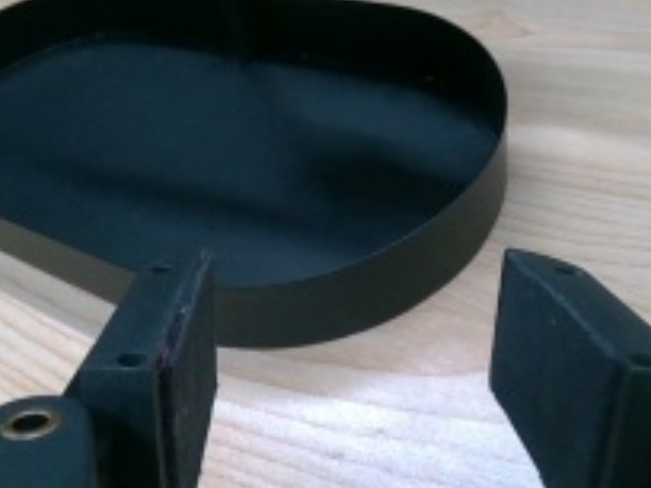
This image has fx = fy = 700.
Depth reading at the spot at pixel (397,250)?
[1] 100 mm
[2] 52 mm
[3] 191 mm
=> 3
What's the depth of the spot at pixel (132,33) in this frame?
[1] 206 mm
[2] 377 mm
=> 2
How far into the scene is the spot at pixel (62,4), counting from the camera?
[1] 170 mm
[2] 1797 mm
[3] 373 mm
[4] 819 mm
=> 3
